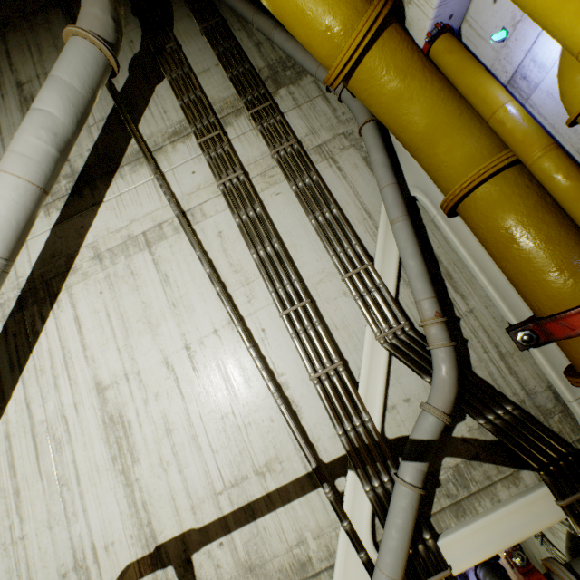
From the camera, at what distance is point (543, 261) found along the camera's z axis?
2.76 metres

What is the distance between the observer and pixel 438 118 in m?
3.12

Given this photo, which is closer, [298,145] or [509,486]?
[509,486]

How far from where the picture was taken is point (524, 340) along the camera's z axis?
2916 millimetres

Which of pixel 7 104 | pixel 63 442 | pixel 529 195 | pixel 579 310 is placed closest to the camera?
pixel 579 310

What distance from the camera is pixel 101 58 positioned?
12.4 ft

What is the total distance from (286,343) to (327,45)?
11.0ft

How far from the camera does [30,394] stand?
389 cm

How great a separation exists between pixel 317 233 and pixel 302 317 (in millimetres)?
1150

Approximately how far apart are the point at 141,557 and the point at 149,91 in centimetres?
673

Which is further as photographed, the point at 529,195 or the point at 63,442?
the point at 63,442

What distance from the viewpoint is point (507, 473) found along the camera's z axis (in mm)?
3057

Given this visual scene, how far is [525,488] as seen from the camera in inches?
118

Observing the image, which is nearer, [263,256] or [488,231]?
[488,231]

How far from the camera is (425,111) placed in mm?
3141

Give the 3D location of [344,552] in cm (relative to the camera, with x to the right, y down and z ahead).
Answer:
(56, 269, 297)

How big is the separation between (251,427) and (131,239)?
10.4 feet

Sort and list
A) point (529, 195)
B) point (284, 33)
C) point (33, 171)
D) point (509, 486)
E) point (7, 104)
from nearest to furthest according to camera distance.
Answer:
point (529, 195)
point (509, 486)
point (33, 171)
point (284, 33)
point (7, 104)

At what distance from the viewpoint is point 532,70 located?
8.67 feet

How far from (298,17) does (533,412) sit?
193 inches

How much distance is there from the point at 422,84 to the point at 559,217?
6.28 ft

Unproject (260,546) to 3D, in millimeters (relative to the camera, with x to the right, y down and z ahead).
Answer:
(-320, 2783, 3152)

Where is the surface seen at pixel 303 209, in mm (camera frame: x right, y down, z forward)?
(181, -1104, 3992)
